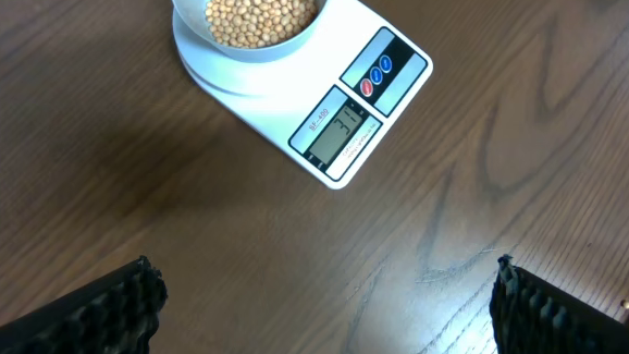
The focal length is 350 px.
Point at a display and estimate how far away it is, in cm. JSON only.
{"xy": [343, 126], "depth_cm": 30.8}
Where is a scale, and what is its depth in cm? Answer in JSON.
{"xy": [321, 99], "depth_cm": 30.8}
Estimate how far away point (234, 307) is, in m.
0.29
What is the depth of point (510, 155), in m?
0.33
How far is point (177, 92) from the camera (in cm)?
32.6
